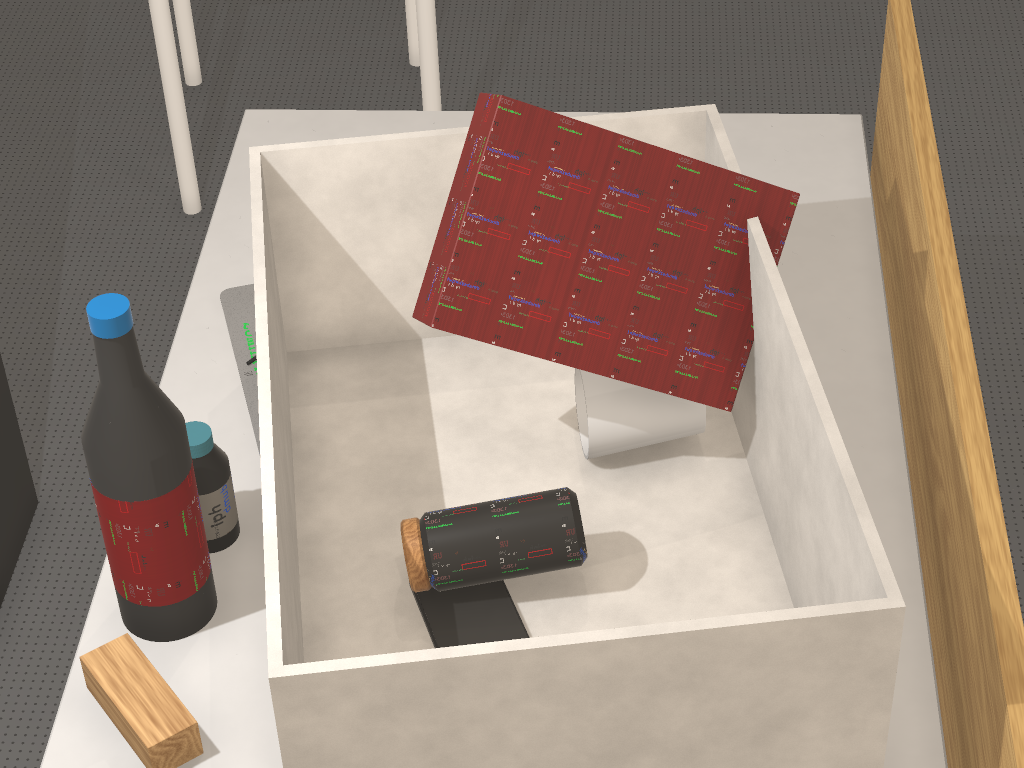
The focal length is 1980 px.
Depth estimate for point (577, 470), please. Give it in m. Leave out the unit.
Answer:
1.67
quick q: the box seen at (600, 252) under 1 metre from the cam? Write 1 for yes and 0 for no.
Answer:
0
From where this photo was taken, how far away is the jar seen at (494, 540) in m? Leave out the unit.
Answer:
1.51
